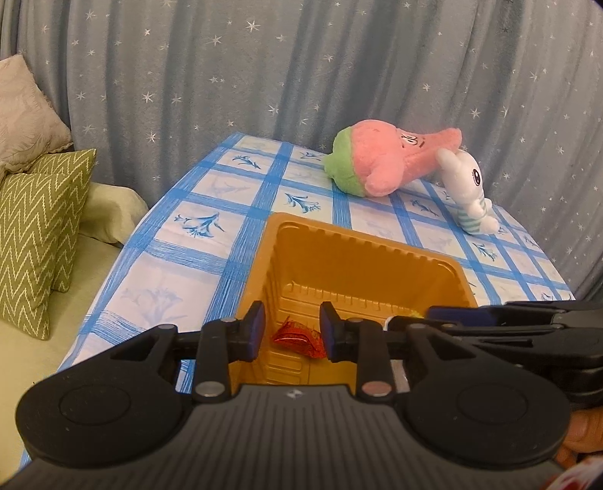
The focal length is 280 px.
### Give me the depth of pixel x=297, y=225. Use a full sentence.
Pixel x=297, y=225 appears at a camera distance of 26.9 cm.

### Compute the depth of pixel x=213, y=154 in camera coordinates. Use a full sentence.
Seen from the camera, pixel x=213, y=154 lies at a depth of 49.8 cm.

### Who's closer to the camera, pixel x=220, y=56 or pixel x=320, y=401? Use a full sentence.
From the camera's viewpoint, the closer of pixel x=220, y=56 and pixel x=320, y=401 is pixel x=320, y=401.

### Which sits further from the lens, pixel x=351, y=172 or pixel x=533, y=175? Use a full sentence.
Of pixel x=533, y=175 and pixel x=351, y=172, the more distant from the viewpoint is pixel x=533, y=175.

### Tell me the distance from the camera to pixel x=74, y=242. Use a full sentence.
The distance between the camera and pixel x=74, y=242 comes out to 57.2 cm.

